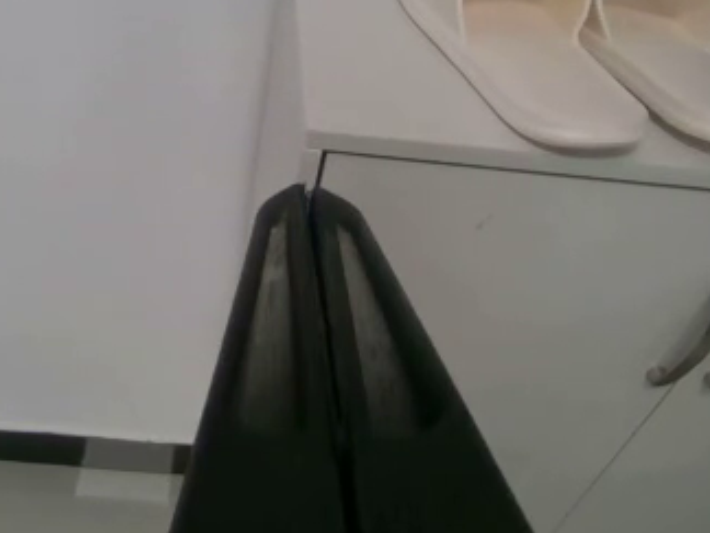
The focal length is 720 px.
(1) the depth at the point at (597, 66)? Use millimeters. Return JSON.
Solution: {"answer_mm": 376}
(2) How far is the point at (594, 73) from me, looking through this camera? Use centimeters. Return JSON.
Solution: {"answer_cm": 36.8}
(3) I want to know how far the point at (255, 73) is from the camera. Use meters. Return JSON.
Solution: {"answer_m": 0.581}
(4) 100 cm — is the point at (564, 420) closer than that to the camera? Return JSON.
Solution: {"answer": true}
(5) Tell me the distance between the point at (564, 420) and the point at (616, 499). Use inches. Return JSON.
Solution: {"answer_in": 4.6}
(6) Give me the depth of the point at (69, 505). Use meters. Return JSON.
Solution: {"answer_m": 0.887}
